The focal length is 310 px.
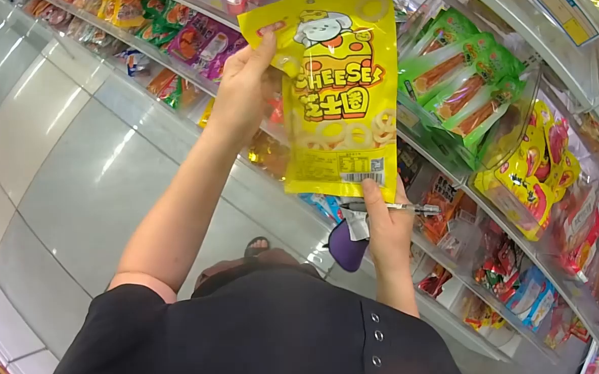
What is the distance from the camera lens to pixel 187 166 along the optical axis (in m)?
0.303

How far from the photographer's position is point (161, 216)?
30.6 cm

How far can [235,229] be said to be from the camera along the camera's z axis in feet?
4.381

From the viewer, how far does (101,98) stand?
132.1 cm

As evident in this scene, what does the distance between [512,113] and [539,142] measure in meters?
0.078

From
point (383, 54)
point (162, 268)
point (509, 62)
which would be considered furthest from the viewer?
point (509, 62)

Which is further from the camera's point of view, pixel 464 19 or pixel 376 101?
pixel 464 19

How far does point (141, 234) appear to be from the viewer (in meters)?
0.308

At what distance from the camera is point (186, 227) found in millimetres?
318

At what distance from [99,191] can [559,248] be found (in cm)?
155.2

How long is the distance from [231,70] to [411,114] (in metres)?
0.311

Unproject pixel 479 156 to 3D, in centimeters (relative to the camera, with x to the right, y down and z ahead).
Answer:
(32.4, -6.2, 49.5)

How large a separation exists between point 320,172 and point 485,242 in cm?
65.8

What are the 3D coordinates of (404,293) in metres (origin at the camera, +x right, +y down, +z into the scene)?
(0.134, 0.132, 0.361)

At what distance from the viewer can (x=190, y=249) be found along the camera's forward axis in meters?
0.331

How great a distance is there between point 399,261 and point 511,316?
2.456ft

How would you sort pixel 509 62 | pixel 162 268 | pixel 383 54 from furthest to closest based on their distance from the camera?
pixel 509 62
pixel 162 268
pixel 383 54

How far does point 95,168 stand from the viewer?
1.194m

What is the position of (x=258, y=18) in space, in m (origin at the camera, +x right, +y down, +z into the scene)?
(-0.037, -0.161, 0.262)

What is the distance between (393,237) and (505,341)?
1109mm

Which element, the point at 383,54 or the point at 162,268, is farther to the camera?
the point at 162,268

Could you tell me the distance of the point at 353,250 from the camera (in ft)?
1.793
